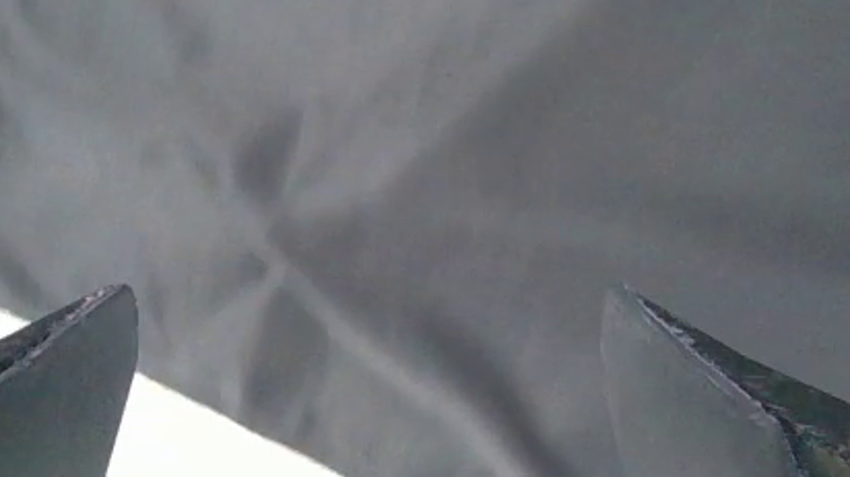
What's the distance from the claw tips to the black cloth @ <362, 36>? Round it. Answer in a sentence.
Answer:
Measured at the fingertips, my distance to the black cloth @ <362, 36> is 0.10 m.
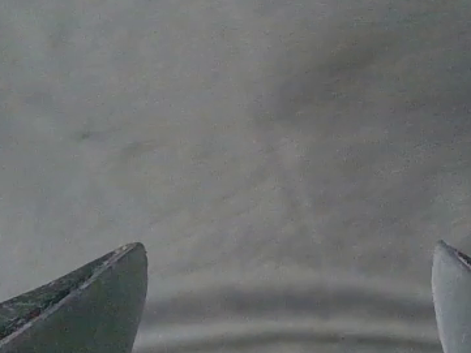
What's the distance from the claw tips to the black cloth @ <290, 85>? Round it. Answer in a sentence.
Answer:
Measured at the fingertips, my distance to the black cloth @ <290, 85> is 0.06 m.
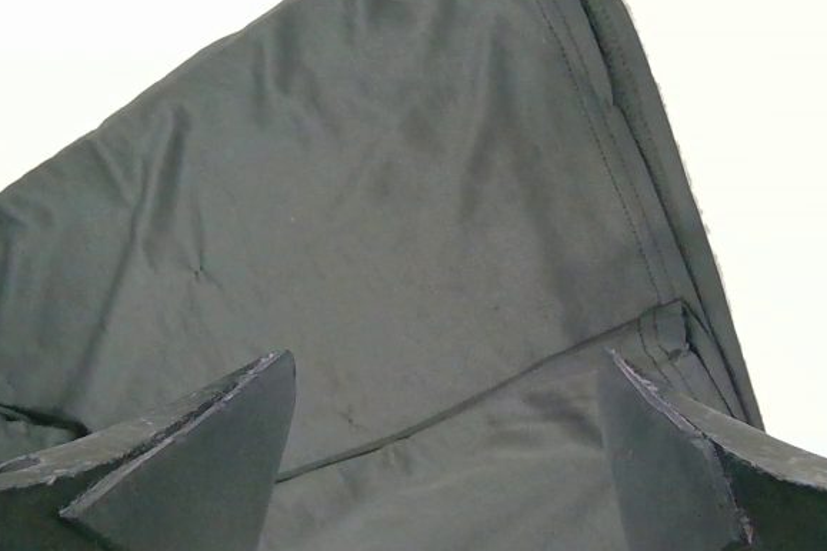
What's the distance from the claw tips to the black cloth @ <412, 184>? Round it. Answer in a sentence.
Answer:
Measured at the fingertips, my distance to the black cloth @ <412, 184> is 0.14 m.
